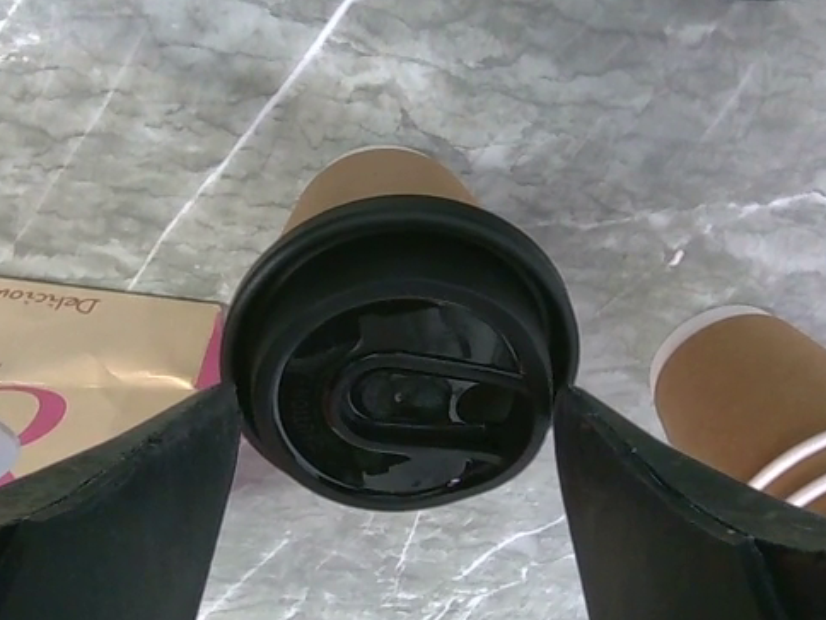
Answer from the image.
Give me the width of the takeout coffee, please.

~0.078 m

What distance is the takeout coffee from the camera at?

~0.140 m

